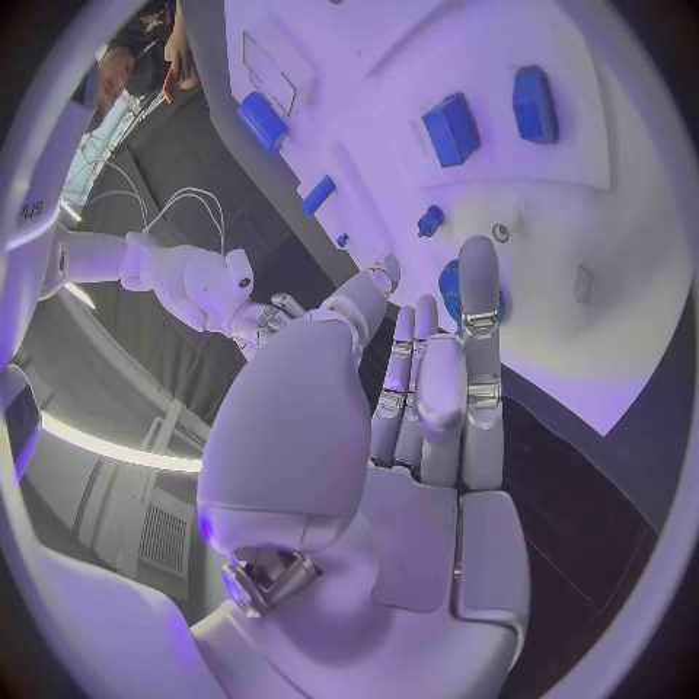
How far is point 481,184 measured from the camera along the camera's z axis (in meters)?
0.078

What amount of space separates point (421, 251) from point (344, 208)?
9.8 centimetres

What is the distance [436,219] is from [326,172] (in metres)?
0.123

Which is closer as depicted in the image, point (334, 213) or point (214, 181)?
point (334, 213)

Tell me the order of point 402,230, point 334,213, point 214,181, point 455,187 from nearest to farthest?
point 455,187, point 402,230, point 334,213, point 214,181

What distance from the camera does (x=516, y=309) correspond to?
115 mm

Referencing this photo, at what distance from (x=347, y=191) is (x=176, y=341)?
1395 mm

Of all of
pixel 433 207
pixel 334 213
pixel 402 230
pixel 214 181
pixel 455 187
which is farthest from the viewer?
pixel 214 181

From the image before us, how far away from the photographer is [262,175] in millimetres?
411

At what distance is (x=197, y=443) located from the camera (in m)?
2.098

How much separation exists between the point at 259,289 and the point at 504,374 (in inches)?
48.10

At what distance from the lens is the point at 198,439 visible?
7.047ft

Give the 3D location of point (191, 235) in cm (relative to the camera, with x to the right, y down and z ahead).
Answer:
(-91.8, -52.4, 82.5)

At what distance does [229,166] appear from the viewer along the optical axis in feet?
2.617

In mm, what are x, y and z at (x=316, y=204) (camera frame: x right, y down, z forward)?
(-37, -119, 178)

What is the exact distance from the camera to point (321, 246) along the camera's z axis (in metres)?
0.481

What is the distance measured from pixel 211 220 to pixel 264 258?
1.202 ft

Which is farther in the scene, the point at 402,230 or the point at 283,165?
the point at 283,165

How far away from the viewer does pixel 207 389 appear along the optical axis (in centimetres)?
116.2

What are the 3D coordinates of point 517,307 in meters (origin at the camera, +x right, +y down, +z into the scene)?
(0.120, -0.025, 0.113)

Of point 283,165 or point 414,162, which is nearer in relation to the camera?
point 414,162

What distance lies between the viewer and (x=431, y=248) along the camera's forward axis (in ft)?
0.517

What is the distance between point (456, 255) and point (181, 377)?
1582 mm
